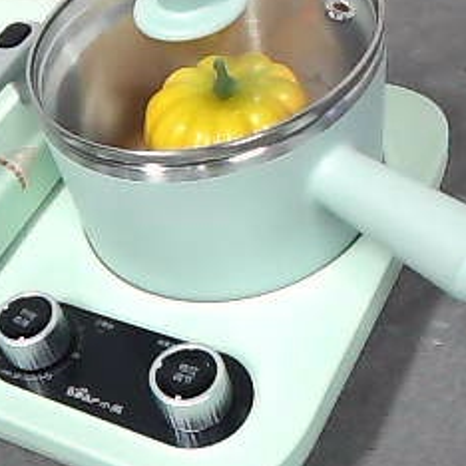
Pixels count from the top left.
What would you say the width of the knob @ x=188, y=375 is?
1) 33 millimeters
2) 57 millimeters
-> 1)
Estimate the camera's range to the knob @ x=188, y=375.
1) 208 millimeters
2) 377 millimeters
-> 2)
